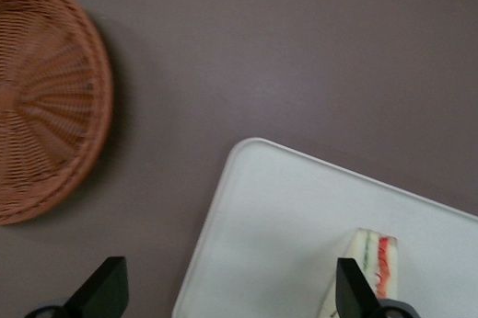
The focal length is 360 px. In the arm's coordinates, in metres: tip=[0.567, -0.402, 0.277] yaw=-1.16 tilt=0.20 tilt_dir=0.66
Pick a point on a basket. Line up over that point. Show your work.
Basket: pixel (19, 94)
Spot straight below the gripper: (262, 197)
Error right in the image ~ -0.294 m
Error up in the image ~ 0.131 m
Image right, in the arm's axes = (cos(yaw), sin(yaw)) = (cos(-1.16), sin(-1.16)) = (0.399, -0.917)
Image up, in the arm's axes = (-sin(yaw), cos(yaw)) = (0.917, 0.399)
Move = error right * image right + error up * image up = -0.294 * (0.399, -0.917) + 0.131 * (0.917, 0.399) = (0.003, 0.322) m
Goal = tip + move = (0.567, -0.402) + (0.003, 0.322) = (0.570, -0.080) m
Length of the move = sqrt(0.003**2 + 0.322**2) = 0.322 m
Lined up before moving (within 0.02 m)? 0.322 >= 0.02, so no
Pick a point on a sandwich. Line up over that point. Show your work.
Sandwich: pixel (374, 258)
Spot straight below the gripper: (262, 197)
Error right in the image ~ 0.127 m
Error up in the image ~ -0.067 m
Image right, in the arm's axes = (cos(yaw), sin(yaw)) = (cos(-1.16), sin(-1.16)) = (0.399, -0.917)
Image up, in the arm's axes = (-sin(yaw), cos(yaw)) = (0.917, 0.399)
Move = error right * image right + error up * image up = 0.127 * (0.399, -0.917) + (-0.067) * (0.917, 0.399) = (-0.011, -0.143) m
Goal = tip + move = (0.567, -0.402) + (-0.011, -0.143) = (0.556, -0.545) m
Length of the move = sqrt((-0.011)**2 + (-0.143)**2) = 0.143 m
Lined up before moving (within 0.02 m)? 0.143 >= 0.02, so no
